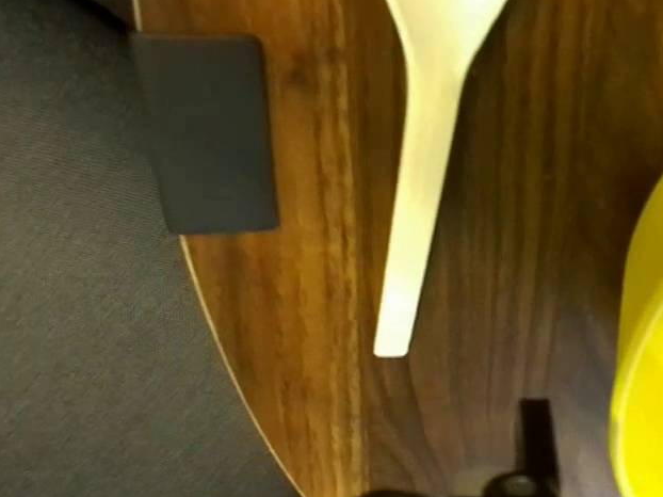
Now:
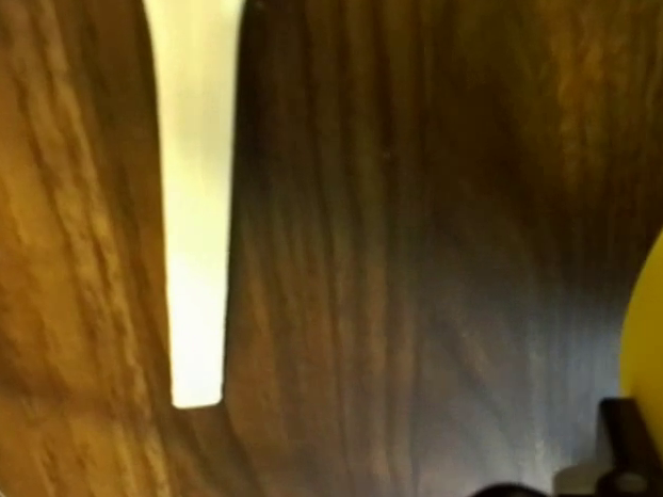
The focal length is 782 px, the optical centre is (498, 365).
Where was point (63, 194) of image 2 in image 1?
[329, 194]
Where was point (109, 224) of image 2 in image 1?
[354, 216]
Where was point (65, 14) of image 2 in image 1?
[353, 77]
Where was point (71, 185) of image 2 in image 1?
[336, 187]
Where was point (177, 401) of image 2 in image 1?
[376, 351]
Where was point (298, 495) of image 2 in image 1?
[449, 438]
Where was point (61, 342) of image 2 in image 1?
[308, 299]
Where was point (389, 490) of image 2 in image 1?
hidden
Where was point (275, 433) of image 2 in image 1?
[440, 384]
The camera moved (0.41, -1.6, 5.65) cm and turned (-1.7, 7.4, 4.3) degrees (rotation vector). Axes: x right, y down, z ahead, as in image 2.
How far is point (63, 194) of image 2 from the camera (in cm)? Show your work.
Same point in image 1: (329, 194)
Lens distortion: small
With the camera's turn undone = (329, 194) rotated by (1.7, -7.4, -4.3) degrees = (204, 180)
Disparity in x = 204 − 63 = 141 px
Pixels from centre = 204 − 498 = -294 px
Depth = (focal length × move right − pixels from centre × move ahead) ÷ disparity = (782 × 0.41 − (-294) × 5.65) ÷ 141 = (320.62 − (-1661.1)) ÷ 141 = 1981.72 ÷ 141 = 14.1 cm
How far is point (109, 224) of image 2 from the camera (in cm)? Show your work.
Same point in image 1: (354, 216)
Lens distortion: small
With the camera's turn undone = (354, 216) rotated by (1.7, -7.4, -4.3) degrees = (233, 202)
Disparity in x = 233 − 109 = 124 px
Pixels from centre = 233 − 498 = -265 px
Depth = (focal length × move right − pixels from centre × move ahead) ÷ disparity = (782 × 0.41 − (-265) × 5.65) ÷ 124 = (320.62 − (-1497.25)) ÷ 124 = 1817.87 ÷ 124 = 14.7 cm
